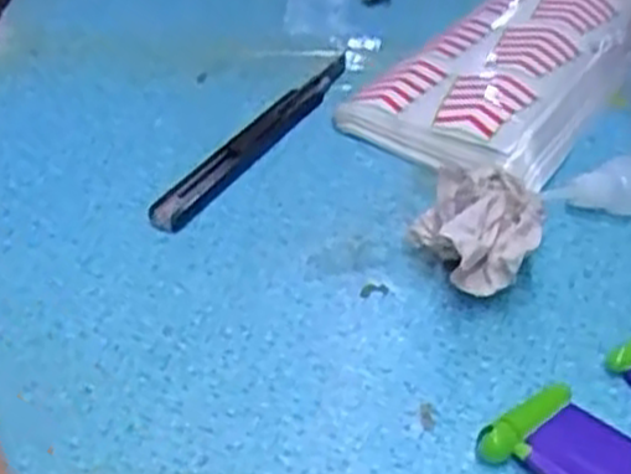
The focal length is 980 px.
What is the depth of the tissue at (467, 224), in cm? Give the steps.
Opposite edges: (512, 175), (456, 288)
Actual size across the line of sight ~ 5.0 cm
Size in pixels = sqrt((512 - 456)**2 + (288 - 175)**2) = 126 px
Distance = focal length * actual size / size in pixels = 980 * 5.0 / 126 = 38.9 cm
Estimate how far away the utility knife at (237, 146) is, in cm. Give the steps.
Opposite edges: (154, 227), (345, 55)
Actual size across the line of sight ~ 12.4 cm
Size in pixels = sqrt((345 - 154)**2 + (227 - 55)**2) = 257 px
Distance = focal length * actual size / size in pixels = 980 * 12.4 / 257 = 47.3 cm
